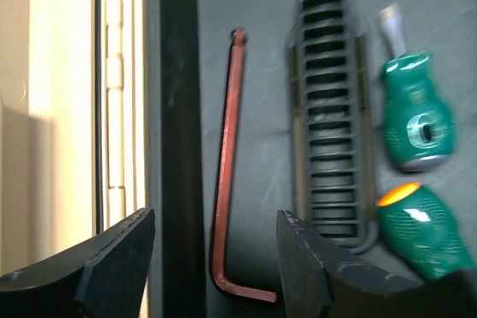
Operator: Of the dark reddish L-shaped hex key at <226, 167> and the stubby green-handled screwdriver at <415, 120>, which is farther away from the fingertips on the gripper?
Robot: stubby green-handled screwdriver
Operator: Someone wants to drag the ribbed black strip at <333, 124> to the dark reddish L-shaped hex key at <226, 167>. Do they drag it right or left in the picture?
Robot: left
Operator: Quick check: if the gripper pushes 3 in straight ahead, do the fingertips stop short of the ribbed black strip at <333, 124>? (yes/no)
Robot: No.
